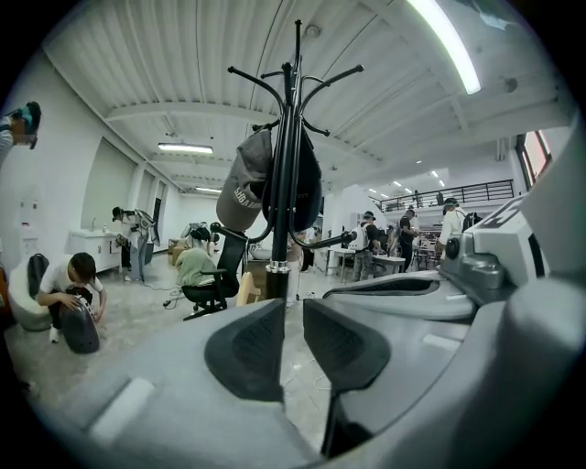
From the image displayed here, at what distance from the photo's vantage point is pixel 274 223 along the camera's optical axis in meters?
0.293

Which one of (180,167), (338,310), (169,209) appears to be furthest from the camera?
(169,209)

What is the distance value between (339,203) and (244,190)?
4201mm

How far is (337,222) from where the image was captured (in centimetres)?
410.3

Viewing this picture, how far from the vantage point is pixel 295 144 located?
0.959 feet

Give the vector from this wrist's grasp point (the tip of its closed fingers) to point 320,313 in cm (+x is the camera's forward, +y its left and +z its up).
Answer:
(-3.1, -1.0, 0.2)

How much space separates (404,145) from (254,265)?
3367 mm

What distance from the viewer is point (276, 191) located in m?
0.294

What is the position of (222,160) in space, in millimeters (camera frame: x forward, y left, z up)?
(3301, 1922, 1983)

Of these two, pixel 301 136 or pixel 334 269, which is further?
pixel 334 269

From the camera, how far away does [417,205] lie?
11.259ft

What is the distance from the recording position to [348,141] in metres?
2.308

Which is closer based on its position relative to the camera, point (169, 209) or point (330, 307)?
point (330, 307)

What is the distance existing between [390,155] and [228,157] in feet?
12.763

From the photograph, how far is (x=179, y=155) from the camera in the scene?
9.213ft

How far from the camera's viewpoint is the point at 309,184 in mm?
352

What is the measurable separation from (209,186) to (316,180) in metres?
5.164

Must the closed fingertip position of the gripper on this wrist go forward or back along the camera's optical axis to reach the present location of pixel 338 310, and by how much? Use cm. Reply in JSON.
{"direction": "back", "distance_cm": 3.6}

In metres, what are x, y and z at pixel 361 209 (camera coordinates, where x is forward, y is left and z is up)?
(4.240, -2.236, 0.779)

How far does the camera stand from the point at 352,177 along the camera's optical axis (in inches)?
142.94

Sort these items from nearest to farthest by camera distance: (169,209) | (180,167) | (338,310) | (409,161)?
(338,310)
(409,161)
(180,167)
(169,209)

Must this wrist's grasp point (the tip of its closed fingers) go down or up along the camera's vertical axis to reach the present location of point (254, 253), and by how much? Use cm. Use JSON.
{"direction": "down", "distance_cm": 18.3}

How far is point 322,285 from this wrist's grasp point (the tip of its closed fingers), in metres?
3.190

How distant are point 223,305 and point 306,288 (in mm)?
1730

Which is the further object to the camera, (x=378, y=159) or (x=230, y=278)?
(x=378, y=159)

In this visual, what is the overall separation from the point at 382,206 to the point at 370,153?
7.575 ft

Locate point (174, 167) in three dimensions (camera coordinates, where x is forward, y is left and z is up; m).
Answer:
(3.195, 3.604, 2.003)
